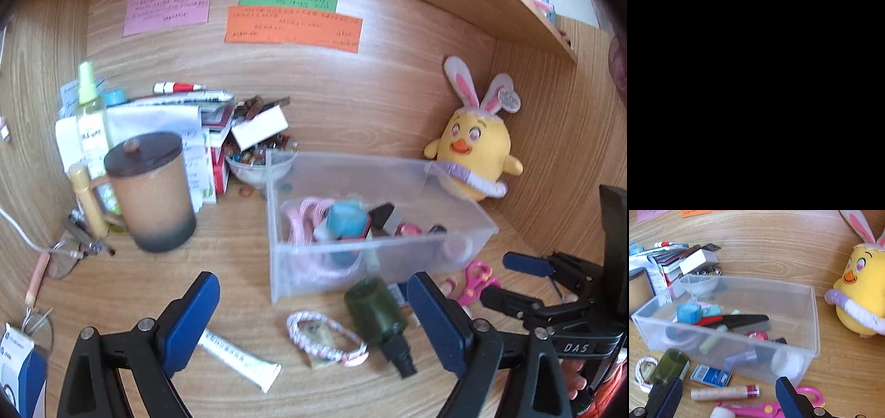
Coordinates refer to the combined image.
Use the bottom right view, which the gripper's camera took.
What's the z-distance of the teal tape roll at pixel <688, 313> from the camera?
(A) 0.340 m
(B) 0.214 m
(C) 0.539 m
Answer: B
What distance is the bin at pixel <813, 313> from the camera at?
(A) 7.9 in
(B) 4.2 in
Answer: A
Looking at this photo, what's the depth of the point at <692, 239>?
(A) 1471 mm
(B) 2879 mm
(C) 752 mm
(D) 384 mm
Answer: D
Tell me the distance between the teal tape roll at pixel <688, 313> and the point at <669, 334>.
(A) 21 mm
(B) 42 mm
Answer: B
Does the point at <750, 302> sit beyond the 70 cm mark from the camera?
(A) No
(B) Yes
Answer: A
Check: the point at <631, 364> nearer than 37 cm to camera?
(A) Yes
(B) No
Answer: A
